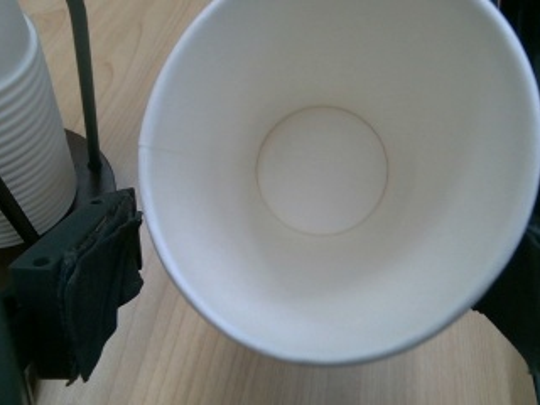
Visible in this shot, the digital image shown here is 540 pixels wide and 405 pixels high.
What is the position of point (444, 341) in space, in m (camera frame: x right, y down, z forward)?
(0.111, 0.089, 0.237)

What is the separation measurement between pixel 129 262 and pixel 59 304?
23 mm

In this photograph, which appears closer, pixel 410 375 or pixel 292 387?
pixel 292 387

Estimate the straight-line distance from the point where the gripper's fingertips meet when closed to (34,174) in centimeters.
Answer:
12.4

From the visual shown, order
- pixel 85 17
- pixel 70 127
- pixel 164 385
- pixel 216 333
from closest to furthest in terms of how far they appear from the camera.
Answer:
pixel 85 17
pixel 164 385
pixel 216 333
pixel 70 127

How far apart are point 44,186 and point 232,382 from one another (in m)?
0.137

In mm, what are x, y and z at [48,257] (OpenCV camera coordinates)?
(-40, 10, 63)

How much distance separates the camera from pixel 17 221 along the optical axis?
149mm

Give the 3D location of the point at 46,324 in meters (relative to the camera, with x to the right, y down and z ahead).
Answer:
(-0.039, 0.022, 0.062)

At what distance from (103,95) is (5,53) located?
0.514 feet

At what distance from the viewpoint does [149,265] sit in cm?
21.1

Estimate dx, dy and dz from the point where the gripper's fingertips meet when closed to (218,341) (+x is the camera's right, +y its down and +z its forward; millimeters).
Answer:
(-34, 70, 86)

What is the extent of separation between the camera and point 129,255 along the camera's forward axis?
0.083 metres

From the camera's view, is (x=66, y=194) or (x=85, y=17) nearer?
(x=85, y=17)

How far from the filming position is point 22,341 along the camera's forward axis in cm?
6.0

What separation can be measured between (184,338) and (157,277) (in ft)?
0.125

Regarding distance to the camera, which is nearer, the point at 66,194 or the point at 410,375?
the point at 66,194

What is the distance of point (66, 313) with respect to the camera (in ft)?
0.204

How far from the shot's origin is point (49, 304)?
61 mm

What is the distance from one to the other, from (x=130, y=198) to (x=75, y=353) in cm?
3.9

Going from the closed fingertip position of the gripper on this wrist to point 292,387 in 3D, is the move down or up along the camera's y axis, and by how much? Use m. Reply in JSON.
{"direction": "down", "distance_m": 0.093}

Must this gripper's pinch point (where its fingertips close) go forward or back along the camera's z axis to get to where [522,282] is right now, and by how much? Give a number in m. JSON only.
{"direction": "back", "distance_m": 0.037}

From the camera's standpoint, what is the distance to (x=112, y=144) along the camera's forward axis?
0.250 m

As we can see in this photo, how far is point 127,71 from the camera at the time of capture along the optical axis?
292 mm

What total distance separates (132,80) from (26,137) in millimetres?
160

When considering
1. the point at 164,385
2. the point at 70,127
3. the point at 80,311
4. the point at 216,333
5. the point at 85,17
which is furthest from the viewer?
the point at 70,127

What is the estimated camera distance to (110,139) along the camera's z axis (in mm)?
252
